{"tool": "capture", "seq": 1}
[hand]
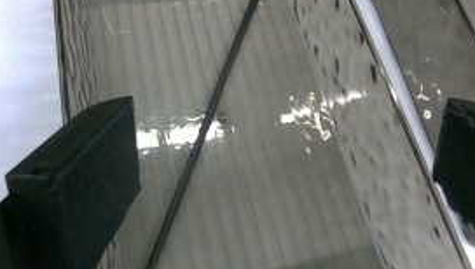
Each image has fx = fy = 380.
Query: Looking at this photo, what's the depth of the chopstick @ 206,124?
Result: 24.8 cm
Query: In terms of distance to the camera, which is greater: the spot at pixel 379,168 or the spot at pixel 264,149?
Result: the spot at pixel 264,149
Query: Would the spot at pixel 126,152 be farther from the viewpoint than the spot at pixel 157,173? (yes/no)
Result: no
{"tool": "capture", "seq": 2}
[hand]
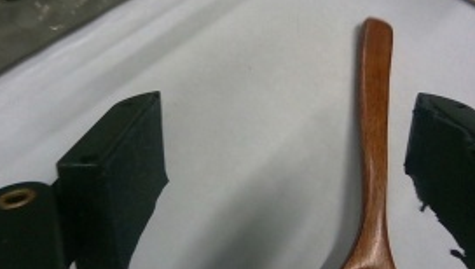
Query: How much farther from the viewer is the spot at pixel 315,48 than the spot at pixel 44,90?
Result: 2.7 cm
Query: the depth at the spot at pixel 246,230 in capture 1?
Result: 23.1 cm
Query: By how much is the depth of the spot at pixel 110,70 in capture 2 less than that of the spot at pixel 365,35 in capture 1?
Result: 3.8 cm
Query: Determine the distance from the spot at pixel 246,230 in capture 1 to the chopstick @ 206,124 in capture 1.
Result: 7.0 cm
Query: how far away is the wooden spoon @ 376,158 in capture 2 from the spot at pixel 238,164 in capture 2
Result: 5.6 cm
